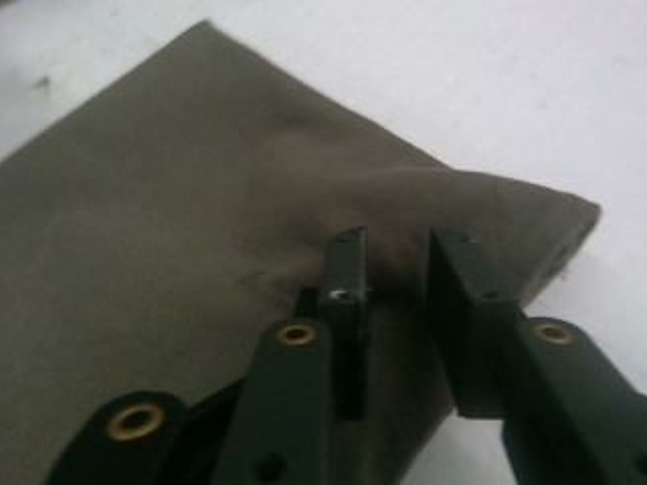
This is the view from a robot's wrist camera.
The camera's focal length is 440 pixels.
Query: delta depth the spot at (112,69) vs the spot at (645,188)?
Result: Roughly 77 mm
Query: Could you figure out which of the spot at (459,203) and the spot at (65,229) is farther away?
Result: The spot at (65,229)
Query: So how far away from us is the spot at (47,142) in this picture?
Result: Roughly 180 mm
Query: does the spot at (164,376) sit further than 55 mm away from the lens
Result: Yes
